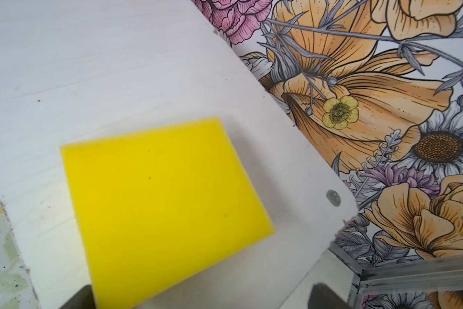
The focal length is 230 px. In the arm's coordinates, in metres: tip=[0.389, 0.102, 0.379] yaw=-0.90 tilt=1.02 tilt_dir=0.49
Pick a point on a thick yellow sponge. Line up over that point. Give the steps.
Thick yellow sponge: at (170, 210)
Where the gripper would land: (187, 299)
Error right in the image ≈ -0.016 m
Error up in the image ≈ 0.032 m
Image right, in the arm's axes = (cos(yaw), sin(yaw)) = (cos(-0.90), sin(-0.90)) = (0.622, -0.783)
Image up, in the arm's axes = (-sin(yaw), cos(yaw)) = (0.783, 0.622)
Move = error right * image right + error up * image up = -0.016 * (0.622, -0.783) + 0.032 * (0.783, 0.622) = (0.015, 0.032) m
New position = tip + move = (0.389, 0.102) + (0.015, 0.032) = (0.404, 0.134) m
Length of the move = sqrt(0.015^2 + 0.032^2) = 0.035 m
Lined up before the move (within 0.02 m)? 0.035 >= 0.02, so no
